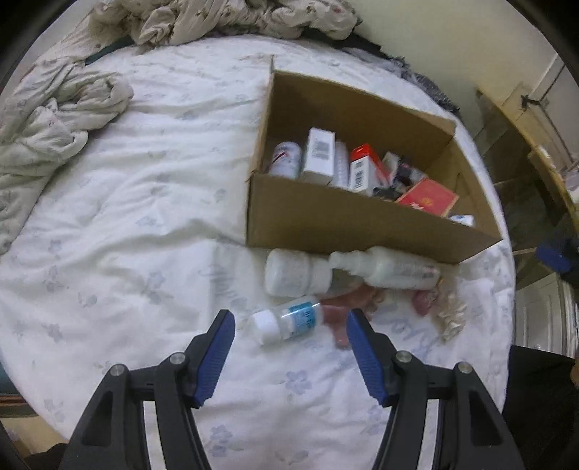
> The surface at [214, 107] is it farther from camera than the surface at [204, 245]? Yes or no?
Yes
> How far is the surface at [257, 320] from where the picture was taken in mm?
155 millimetres or so.
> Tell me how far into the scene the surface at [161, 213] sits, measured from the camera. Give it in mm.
Somewhere near 194 millimetres.
